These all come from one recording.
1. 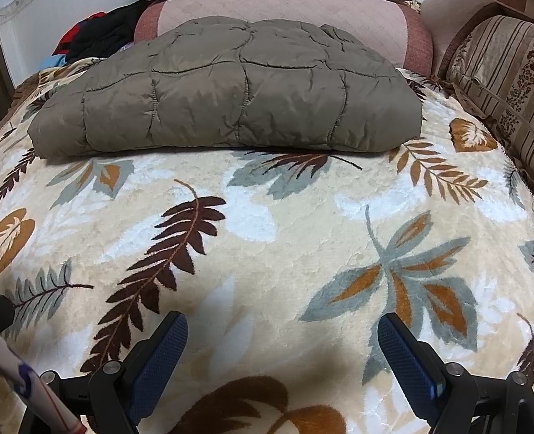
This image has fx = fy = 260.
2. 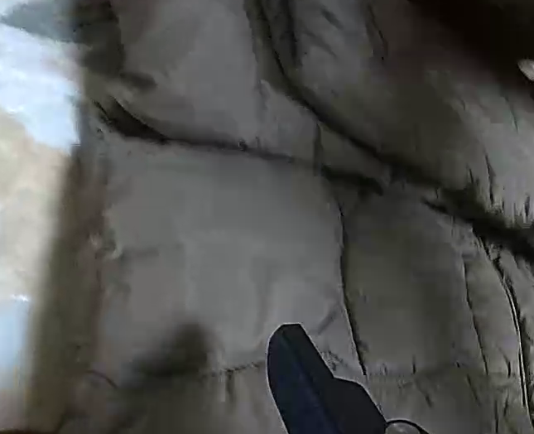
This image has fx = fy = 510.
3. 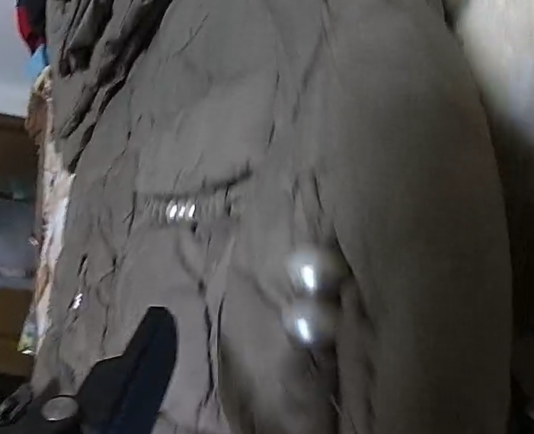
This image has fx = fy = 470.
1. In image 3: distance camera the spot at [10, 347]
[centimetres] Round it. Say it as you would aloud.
One hundred twenty-four centimetres
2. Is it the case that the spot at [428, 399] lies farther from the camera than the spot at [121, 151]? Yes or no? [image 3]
No
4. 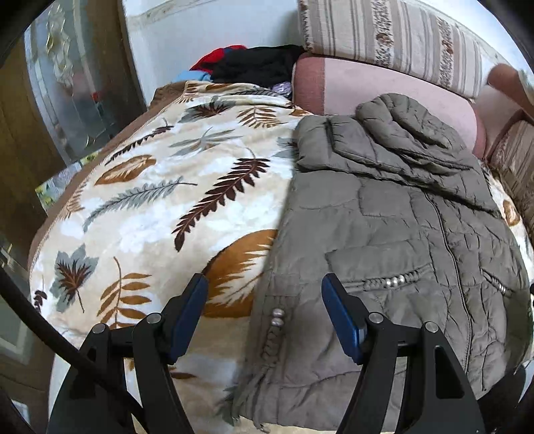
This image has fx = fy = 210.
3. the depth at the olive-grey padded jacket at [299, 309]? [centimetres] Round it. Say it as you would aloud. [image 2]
Seventeen centimetres
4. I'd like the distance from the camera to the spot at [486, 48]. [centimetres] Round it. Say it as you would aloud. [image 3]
Eleven centimetres
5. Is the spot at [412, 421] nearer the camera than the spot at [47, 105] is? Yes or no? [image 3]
Yes
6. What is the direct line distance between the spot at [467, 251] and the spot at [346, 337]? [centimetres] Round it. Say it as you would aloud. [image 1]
Fifteen centimetres
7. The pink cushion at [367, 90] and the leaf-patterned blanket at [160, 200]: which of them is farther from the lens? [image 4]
The pink cushion
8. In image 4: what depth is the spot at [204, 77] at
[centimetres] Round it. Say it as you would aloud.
Sixty-seven centimetres
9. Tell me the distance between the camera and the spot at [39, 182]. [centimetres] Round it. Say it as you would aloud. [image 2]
Seventeen centimetres
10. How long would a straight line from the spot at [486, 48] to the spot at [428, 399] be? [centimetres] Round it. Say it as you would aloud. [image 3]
Nine centimetres
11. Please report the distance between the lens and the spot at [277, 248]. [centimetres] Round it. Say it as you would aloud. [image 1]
Twenty-one centimetres
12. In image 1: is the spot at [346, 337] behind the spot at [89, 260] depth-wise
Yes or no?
No
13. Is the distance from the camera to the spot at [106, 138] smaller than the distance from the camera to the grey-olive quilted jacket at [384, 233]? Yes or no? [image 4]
No
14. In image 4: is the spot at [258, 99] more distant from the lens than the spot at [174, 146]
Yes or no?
Yes
